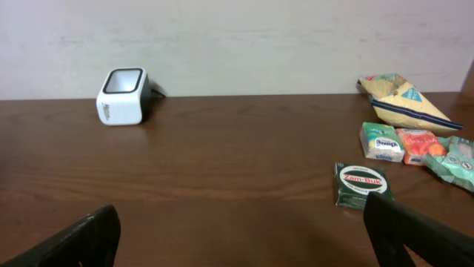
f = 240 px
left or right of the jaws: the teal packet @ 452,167 right
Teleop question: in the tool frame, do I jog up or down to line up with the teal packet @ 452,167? down
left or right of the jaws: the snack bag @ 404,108 right
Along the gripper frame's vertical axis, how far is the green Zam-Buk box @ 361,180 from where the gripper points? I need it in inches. 4.5 inches down
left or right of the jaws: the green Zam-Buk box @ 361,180 right
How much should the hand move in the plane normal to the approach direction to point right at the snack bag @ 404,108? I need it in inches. 11.2 inches right and 2.3 inches down
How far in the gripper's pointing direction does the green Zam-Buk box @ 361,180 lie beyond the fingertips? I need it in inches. approx. 7.3 inches
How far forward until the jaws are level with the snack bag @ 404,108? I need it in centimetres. approx. 31.4 centimetres
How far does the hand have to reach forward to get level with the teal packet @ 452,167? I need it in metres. approx. 0.210 metres
